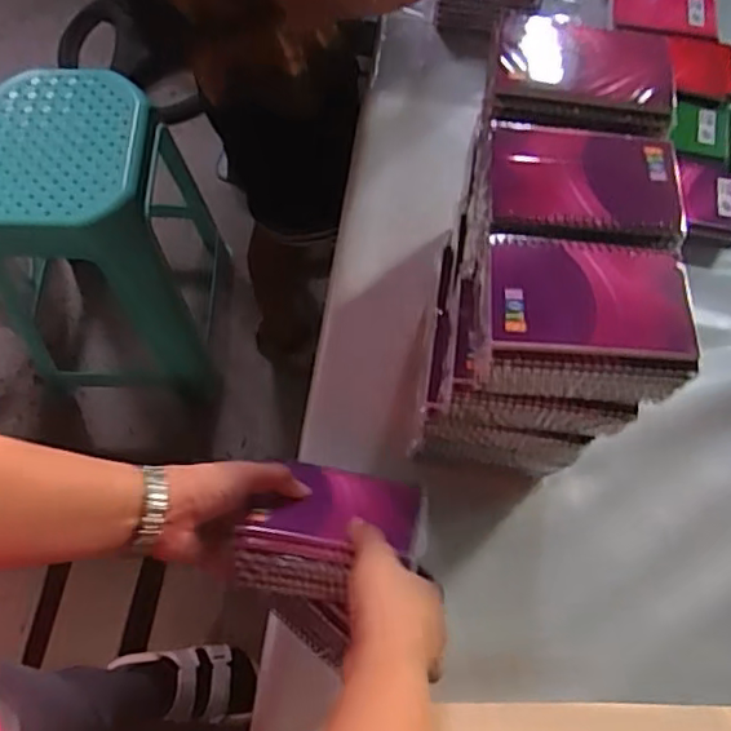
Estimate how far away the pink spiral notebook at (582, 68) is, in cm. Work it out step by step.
Endpoints: (491, 66), (674, 85)
True size ≈ 14.1 cm
Size in pixels = sqrt((674 - 491)^2 + (85 - 66)^2) = 184 px
Focal length ≈ 730 px
Distance from the camera = focal length * true size / size in pixels = 730 * 14.1 / 184 = 55.9 cm
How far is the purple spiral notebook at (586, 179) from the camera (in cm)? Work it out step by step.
Endpoints: (488, 176), (681, 193)
True size ≈ 13.8 cm
Size in pixels = sqrt((681 - 488)^2 + (193 - 176)^2) = 194 px
Distance from the camera = focal length * true size / size in pixels = 730 * 13.8 / 194 = 51.9 cm
